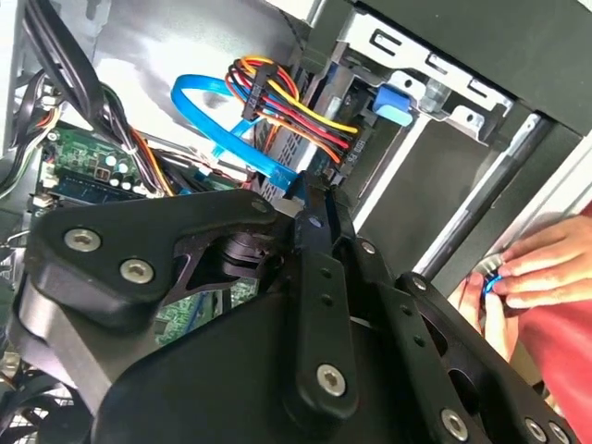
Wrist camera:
**Which one is closer to the lens, pixel <523, 50> or pixel <185, 126>, in this image?**
Pixel <523, 50>

**What is the direct line distance between pixel <229, 138> and pixel <174, 28>?**
Approximately 0.167 m

**What's the depth to pixel <233, 265>?**
Approximately 0.110 m

**How far off is pixel <229, 138> from whoever took this picture?**
Approximately 0.150 m

**Is pixel <363, 392> more in the foreground than pixel <99, 193>? Return a boolean.**
True

